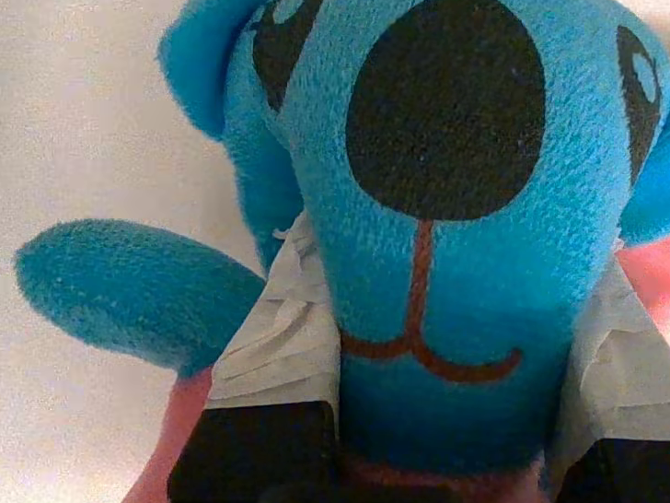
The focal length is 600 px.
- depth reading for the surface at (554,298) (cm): 8
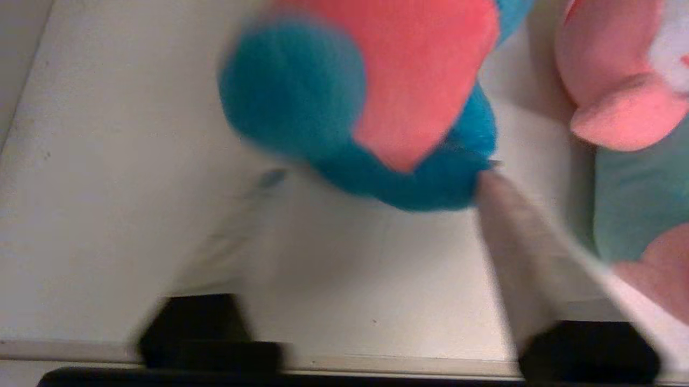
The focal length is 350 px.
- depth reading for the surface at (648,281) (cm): 16
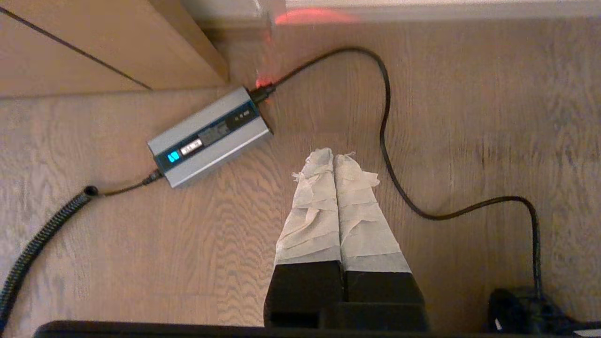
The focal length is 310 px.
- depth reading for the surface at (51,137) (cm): 64
